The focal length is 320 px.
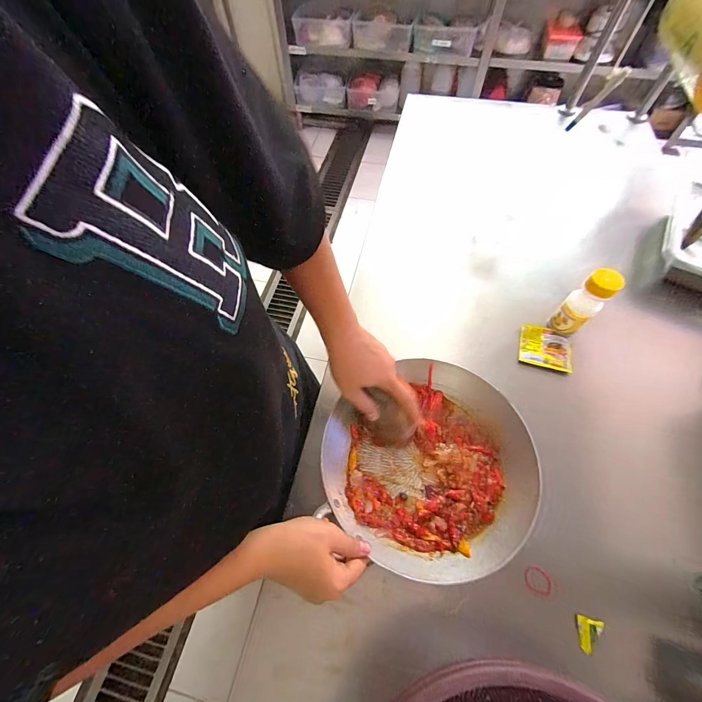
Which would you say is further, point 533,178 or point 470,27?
point 470,27

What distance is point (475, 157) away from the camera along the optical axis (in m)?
1.106

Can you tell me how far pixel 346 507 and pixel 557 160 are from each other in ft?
3.780

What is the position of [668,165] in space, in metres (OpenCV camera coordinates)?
(0.739, -0.432, 0.735)

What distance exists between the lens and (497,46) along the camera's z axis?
5.546 ft

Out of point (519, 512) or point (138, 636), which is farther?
point (519, 512)

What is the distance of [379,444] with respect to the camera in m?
0.486

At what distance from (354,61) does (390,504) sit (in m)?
2.327

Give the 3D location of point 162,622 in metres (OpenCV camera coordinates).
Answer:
(-0.167, 0.241, 0.279)

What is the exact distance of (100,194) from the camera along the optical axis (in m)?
0.110

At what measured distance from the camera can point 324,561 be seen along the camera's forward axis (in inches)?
12.14

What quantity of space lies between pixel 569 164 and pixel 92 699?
2.195m

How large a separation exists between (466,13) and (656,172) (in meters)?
1.581

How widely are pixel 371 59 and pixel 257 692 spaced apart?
2505mm

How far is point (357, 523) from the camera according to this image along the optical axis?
404 millimetres

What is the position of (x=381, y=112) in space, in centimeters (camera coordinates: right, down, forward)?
(19.4, -152.1, 201.5)

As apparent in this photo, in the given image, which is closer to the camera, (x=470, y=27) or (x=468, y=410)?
(x=468, y=410)

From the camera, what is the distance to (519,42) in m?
1.663

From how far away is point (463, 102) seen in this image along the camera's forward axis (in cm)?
98.9

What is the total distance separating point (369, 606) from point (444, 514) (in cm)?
14.4

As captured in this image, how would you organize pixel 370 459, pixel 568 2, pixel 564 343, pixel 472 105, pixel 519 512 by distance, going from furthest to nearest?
pixel 568 2, pixel 472 105, pixel 564 343, pixel 370 459, pixel 519 512

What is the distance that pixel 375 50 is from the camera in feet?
5.749

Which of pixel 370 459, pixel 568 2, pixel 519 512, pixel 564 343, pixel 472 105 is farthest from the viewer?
pixel 568 2
